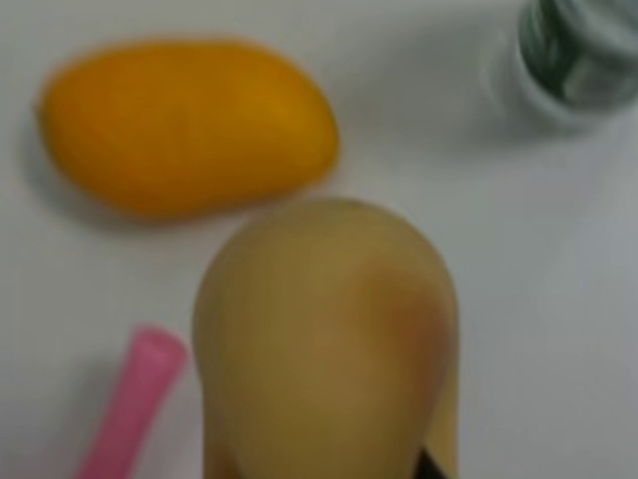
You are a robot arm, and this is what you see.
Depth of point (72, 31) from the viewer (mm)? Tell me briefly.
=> The distance between the lens and point (72, 31) is 358 millimeters.
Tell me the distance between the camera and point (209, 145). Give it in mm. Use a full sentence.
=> As far as I can tell, point (209, 145) is 315 millimeters from the camera.
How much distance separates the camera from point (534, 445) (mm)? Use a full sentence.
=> Relative to the camera, point (534, 445) sits at a depth of 317 millimeters.
